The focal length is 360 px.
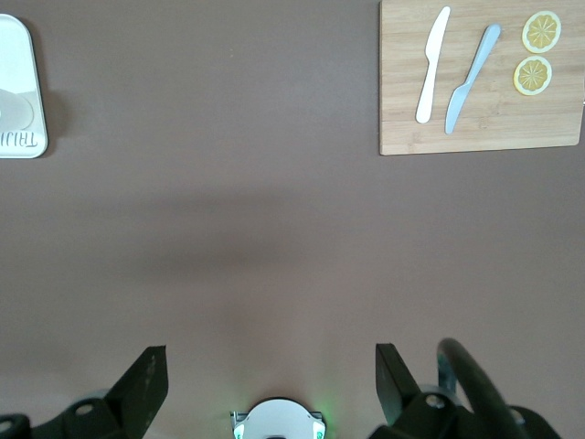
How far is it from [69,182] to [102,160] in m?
0.076

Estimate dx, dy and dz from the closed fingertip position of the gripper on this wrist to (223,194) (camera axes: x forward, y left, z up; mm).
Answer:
(461, 114, 107)

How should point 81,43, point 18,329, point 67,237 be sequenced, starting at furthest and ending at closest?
point 18,329, point 67,237, point 81,43

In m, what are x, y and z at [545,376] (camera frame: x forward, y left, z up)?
(0.711, -0.509, -0.315)

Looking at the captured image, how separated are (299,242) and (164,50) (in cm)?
39.2

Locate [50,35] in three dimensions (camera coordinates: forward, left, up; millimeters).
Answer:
(563, 391, 298)

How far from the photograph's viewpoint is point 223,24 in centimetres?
55.9

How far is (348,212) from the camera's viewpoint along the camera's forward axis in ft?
2.073

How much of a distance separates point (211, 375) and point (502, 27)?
0.808 meters

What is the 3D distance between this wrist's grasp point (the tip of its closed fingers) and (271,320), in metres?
0.536

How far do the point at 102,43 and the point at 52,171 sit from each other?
0.236 metres

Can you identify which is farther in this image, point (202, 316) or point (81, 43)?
point (202, 316)

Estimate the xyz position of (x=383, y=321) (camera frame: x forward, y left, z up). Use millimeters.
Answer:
(682, -172, -194)

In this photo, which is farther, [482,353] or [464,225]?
[482,353]

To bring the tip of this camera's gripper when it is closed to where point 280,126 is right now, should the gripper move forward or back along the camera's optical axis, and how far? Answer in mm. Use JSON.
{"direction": "forward", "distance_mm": 433}

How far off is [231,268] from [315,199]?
20.1 centimetres

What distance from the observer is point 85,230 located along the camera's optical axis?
2.102 feet

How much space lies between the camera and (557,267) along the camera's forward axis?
655mm

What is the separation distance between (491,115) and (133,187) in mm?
621

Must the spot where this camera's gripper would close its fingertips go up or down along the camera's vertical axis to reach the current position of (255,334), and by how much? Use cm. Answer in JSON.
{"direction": "down", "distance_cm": 16.1}

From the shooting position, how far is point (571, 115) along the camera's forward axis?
586mm

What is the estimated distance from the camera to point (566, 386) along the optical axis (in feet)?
2.352

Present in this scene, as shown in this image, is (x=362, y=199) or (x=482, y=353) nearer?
(x=362, y=199)

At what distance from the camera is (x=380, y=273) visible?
0.659m

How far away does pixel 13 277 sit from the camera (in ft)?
2.172

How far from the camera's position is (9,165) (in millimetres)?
612

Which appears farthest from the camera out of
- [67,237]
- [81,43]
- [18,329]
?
[18,329]
